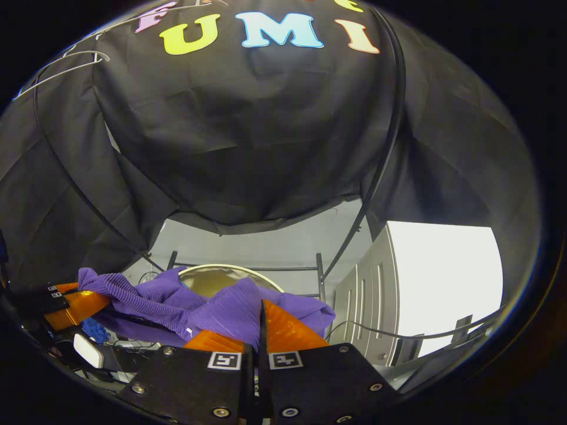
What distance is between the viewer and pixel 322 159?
0.876 m

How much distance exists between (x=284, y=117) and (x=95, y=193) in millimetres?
987

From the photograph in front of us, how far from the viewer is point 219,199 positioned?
0.950m

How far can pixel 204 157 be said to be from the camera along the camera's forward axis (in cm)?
76.4

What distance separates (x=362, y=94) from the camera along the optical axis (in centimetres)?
63.7

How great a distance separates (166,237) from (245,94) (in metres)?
1.067

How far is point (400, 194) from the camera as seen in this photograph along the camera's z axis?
0.987m

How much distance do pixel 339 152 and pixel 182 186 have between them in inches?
32.37

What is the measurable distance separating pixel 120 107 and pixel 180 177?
55.1 cm

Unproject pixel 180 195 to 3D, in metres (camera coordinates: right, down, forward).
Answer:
(-0.545, -0.111, 0.884)

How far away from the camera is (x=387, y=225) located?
1.480 ft

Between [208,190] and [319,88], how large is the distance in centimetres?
77.3

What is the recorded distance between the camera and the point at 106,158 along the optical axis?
591 mm

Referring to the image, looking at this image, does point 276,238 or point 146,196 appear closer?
point 146,196

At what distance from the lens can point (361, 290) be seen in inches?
21.00

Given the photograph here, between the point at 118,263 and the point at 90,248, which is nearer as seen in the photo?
the point at 90,248

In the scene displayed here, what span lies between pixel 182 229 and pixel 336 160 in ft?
3.452

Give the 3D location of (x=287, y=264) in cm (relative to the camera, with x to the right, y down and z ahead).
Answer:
(2.9, 33.3, 101.6)

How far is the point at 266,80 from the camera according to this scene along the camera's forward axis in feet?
1.850

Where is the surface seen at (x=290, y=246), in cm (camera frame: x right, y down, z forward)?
(4.9, 23.0, 109.8)

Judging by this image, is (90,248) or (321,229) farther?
(321,229)
